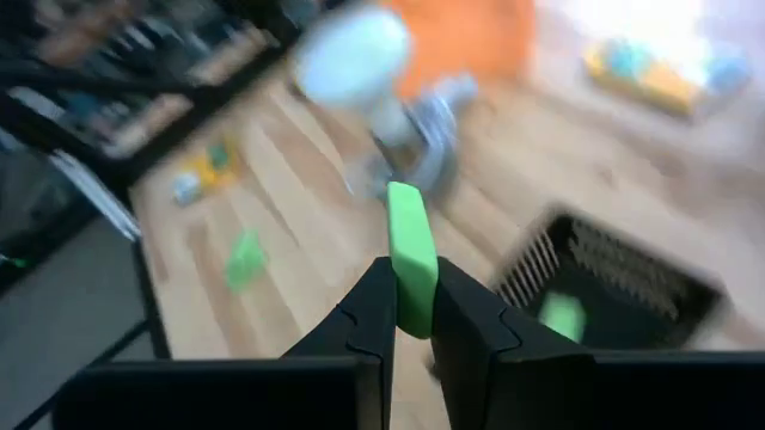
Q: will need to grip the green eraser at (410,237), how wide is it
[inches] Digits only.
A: 0.4
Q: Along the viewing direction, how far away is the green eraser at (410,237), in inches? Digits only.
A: 4.0
